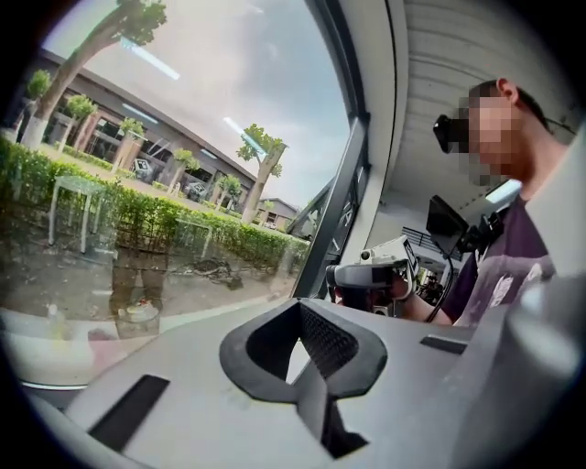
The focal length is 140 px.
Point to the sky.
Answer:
[237, 82]

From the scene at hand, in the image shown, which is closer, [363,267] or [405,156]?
[363,267]

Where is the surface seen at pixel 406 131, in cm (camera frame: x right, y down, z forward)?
(130.4, -120.8, 115.9)

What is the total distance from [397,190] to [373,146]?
4.644ft

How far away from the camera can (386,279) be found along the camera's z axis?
0.529ft

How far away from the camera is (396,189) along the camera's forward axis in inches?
92.03

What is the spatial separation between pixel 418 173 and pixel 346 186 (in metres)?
1.786

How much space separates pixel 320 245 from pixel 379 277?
0.887 meters

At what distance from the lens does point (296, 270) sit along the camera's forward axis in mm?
1069

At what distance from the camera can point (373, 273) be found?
0.151m

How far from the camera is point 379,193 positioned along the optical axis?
169.7 centimetres

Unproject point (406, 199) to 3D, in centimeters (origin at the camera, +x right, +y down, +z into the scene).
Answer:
(227.5, -69.5, 236.1)

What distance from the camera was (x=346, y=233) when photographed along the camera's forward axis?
5.777 feet

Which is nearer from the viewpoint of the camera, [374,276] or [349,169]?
[374,276]

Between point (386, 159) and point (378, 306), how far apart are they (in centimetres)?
208.5

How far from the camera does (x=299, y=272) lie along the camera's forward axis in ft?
3.484

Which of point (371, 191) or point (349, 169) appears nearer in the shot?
point (349, 169)

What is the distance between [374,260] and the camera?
21.4 cm
